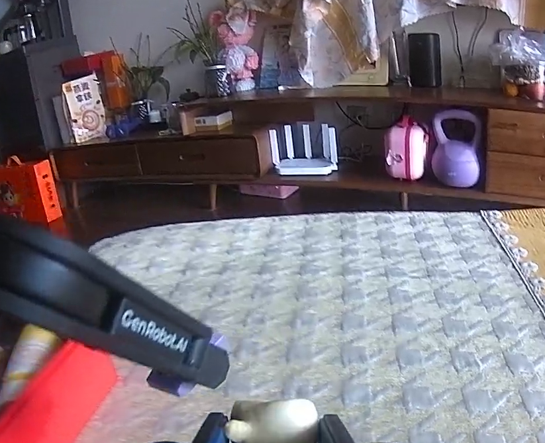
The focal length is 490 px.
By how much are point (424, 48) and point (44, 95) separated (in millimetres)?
1762

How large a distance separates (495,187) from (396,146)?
362mm

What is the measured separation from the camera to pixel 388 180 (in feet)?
5.695

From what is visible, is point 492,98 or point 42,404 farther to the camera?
point 492,98

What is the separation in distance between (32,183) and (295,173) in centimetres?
130.3

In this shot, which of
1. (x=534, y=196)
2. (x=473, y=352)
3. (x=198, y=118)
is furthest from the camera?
(x=198, y=118)

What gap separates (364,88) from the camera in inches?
71.78

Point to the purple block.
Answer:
(170,385)

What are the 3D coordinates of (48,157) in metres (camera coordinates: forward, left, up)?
(2.306, 1.116, 0.358)

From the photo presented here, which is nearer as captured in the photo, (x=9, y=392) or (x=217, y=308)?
(x=9, y=392)

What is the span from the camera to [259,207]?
206.0cm

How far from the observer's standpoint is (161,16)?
2.148 meters

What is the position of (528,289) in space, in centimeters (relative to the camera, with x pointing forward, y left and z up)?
(42.4, -24.4, -5.6)

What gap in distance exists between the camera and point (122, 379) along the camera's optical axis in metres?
0.371

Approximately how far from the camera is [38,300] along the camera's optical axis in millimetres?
95

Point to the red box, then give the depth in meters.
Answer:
[41, 414], 0.278 meters

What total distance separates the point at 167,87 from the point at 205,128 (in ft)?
1.559

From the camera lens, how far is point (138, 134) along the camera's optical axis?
209.9cm

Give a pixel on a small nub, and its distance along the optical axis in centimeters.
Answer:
(238, 430), 12.3 centimeters

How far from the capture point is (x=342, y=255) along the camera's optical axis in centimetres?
52.7
